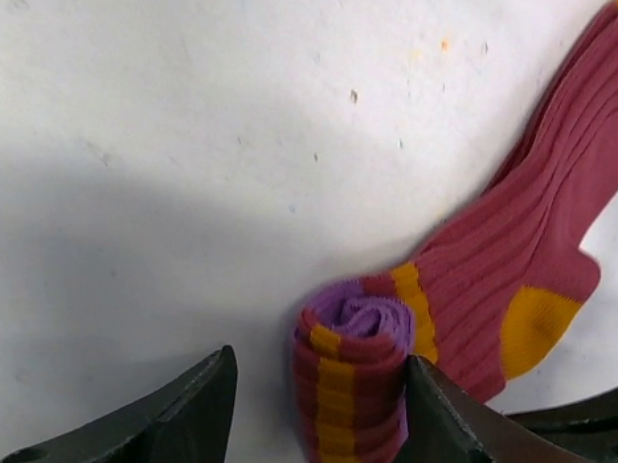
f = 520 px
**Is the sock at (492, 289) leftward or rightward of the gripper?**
right

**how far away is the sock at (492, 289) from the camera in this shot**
about 8.0 inches

